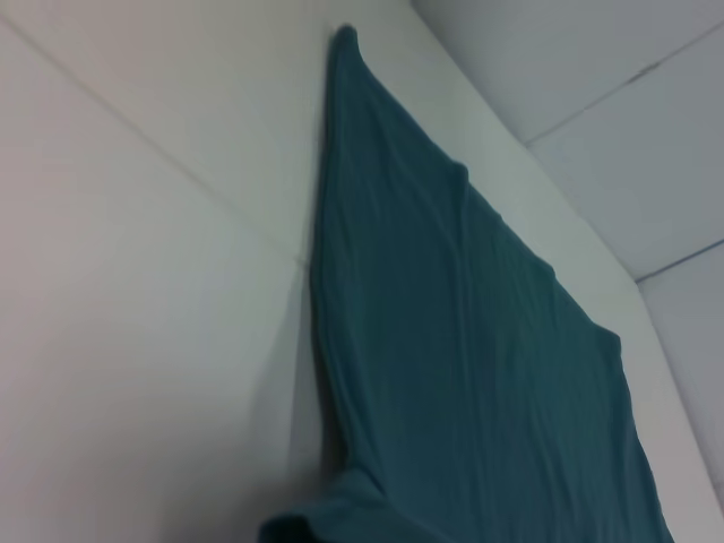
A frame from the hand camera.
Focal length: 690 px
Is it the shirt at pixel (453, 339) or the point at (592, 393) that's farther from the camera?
The point at (592, 393).

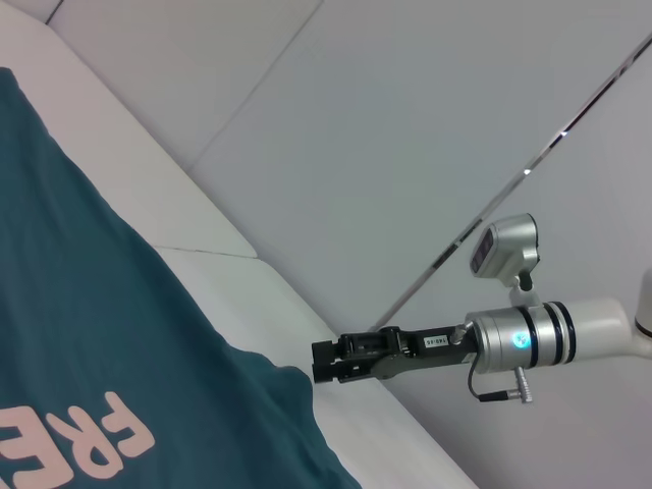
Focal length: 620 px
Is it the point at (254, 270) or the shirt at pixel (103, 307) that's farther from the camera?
The point at (254, 270).

